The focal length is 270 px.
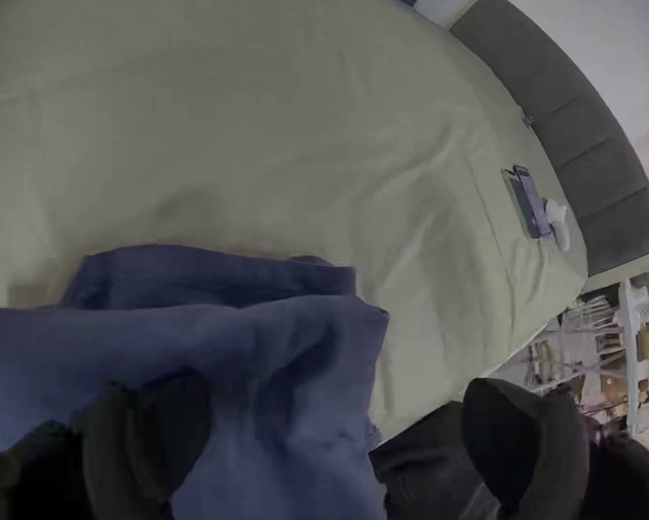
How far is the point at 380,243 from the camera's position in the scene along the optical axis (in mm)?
229

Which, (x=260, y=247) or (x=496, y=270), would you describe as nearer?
(x=260, y=247)

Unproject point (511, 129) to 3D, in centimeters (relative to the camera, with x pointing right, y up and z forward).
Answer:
(46.7, 33.2, 51.7)

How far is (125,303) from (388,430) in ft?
0.665

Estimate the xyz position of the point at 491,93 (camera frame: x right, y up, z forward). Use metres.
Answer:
(0.457, 0.464, 0.553)

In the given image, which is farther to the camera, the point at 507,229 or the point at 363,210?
the point at 507,229

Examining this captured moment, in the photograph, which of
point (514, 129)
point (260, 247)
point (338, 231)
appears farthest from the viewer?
point (514, 129)

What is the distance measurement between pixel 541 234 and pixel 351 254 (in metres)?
0.475

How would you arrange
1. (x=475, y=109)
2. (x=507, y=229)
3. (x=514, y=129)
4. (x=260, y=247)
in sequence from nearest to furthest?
(x=260, y=247)
(x=507, y=229)
(x=475, y=109)
(x=514, y=129)

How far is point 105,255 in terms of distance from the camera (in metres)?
0.113

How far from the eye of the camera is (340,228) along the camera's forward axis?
21.3 centimetres

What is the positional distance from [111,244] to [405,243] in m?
0.234

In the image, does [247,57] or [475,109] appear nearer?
[247,57]

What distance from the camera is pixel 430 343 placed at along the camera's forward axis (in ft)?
0.733

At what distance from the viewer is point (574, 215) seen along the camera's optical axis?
0.522 m

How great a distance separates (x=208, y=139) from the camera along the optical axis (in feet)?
0.588

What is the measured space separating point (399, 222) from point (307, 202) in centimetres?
9.3

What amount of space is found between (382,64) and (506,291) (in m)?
0.382

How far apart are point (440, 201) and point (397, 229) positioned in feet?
0.288

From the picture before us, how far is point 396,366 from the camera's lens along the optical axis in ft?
0.660

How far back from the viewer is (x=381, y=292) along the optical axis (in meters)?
0.215

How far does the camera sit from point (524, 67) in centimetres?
56.1

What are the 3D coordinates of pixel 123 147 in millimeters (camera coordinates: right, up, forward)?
(-145, 80, 147)
